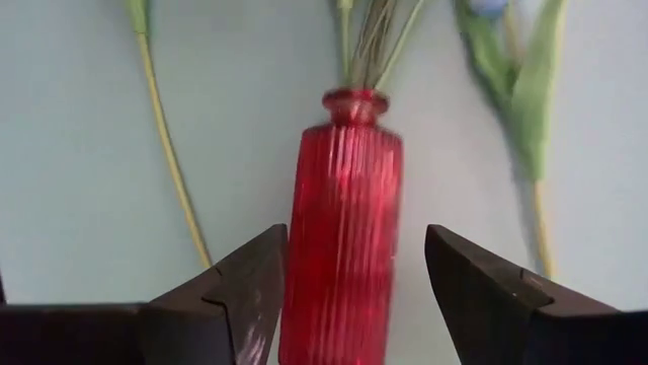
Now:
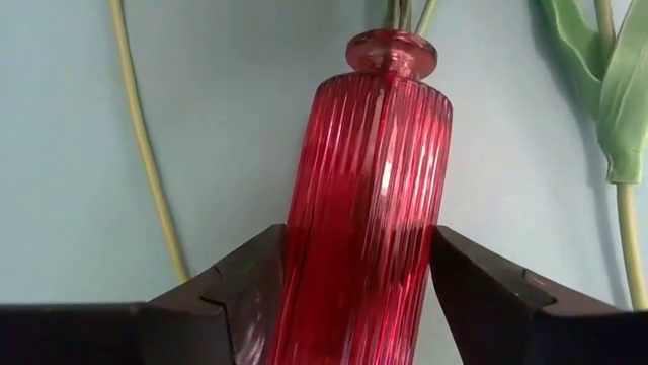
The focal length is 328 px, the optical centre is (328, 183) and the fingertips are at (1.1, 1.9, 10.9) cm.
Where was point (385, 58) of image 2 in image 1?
[348, 110]
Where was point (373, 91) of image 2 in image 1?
[341, 137]
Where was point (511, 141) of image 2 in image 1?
[455, 152]
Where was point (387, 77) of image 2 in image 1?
[351, 126]
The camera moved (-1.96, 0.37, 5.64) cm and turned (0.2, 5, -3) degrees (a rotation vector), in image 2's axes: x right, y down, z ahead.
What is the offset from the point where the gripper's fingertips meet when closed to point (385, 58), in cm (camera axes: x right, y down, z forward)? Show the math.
In image 1: (348, 110)
Lens distortion: small
Without the rotation = (348, 110) rotated by (-0.2, -5, 3) degrees = (323, 112)
Disparity in x = 323 − 385 = -62 px
Pixels from centre = 323 − 328 = -5 px
Depth = (focal length × move right − pixels from centre × move ahead) / disparity = (328 × (-1.96) − (-5) × 5.64) / (-62) = (-642.88 − (-28.2)) / (-62) = -614.68 / (-62) = 9.9 cm
Right of the camera = (x − centre x) × depth / focal length = (385 − 328) × 9.9 / 328 = 1.7 cm
Down from the camera = (y − centre y) × depth / focal length = (58 − 183) × 9.9 / 328 = -3.8 cm
From the fingertips = (right, down, depth) − fingertips = (1.7, -3.8, 9.9) − (1.1, 1.9, 10.9) = (0.6, -5.7, -1.0) cm
Is that point where the fingertips would close? no
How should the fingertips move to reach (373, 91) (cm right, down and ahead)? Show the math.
In image 1: (341, 137)
Lens distortion: small
Without the rotation = (341, 137) rotated by (-0.2, -5, 3) degrees = (315, 138)
Disparity in x = 315 − 373 = -58 px
Pixels from centre = 315 − 328 = -13 px
Depth = (focal length × move right − pixels from centre × move ahead) / disparity = (328 × (-1.96) − (-13) × 5.64) / (-58) = (-642.88 − (-73.32)) / (-58) = -569.56 / (-58) = 9.8 cm
Right of the camera = (x − centre x) × depth / focal length = (373 − 328) × 9.8 / 328 = 1.3 cm
Down from the camera = (y − centre y) × depth / focal length = (91 − 183) × 9.8 / 328 = -2.7 cm
From the fingertips = (right, down, depth) − fingertips = (1.3, -2.7, 9.8) − (1.1, 1.9, 10.9) = (0.2, -4.6, -1.1) cm
Is that point where the fingertips would close? no
